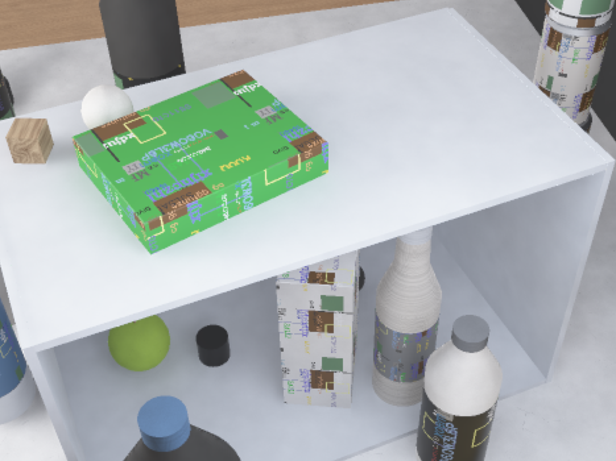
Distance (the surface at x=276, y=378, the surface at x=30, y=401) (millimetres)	255
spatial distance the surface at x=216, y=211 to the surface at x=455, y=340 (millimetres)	224
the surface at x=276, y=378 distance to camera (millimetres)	922
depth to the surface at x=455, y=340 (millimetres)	725
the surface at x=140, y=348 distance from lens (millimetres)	894
